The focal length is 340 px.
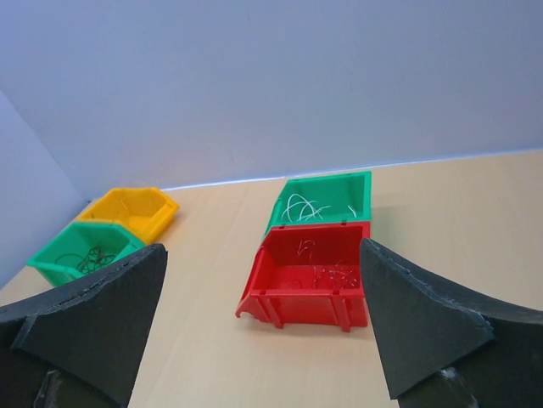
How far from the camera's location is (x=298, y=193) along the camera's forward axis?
1.849 feet

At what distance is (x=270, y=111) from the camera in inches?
26.35

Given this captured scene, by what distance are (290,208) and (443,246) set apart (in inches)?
9.72

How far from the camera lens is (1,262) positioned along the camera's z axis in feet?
2.51

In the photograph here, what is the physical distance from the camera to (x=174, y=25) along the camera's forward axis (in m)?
0.61

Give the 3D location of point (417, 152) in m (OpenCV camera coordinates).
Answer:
(0.278, -0.104, 0.646)

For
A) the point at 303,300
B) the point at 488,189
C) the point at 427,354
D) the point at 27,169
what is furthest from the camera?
the point at 27,169

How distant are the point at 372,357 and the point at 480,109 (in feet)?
1.50

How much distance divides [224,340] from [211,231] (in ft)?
0.83

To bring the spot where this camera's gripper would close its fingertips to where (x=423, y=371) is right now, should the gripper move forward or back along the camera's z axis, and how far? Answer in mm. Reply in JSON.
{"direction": "back", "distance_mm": 63}

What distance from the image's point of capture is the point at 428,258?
46.8 cm

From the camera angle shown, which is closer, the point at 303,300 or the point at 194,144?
the point at 303,300

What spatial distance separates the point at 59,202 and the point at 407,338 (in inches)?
40.47

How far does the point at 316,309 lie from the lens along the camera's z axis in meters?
0.40

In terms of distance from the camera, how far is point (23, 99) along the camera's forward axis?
31.64 inches

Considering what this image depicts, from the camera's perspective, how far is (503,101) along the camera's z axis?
552 millimetres

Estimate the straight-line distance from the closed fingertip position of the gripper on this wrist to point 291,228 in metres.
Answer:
0.32

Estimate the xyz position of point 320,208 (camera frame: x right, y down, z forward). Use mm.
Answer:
(79, 4, 566)

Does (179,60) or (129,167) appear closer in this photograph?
(179,60)

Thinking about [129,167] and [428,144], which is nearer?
[428,144]

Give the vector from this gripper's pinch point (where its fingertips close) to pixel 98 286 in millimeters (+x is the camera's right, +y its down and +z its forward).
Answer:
(-44, 3, -56)

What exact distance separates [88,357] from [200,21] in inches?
24.80

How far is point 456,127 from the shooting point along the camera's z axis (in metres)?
0.60

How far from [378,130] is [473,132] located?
164 mm

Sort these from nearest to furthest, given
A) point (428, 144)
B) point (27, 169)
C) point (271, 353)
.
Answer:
point (271, 353) < point (428, 144) < point (27, 169)

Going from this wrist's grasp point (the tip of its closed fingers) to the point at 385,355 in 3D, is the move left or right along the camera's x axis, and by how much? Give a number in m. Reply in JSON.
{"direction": "right", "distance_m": 0.045}

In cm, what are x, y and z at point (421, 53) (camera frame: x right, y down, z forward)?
(24.0, -24.7, 53.9)
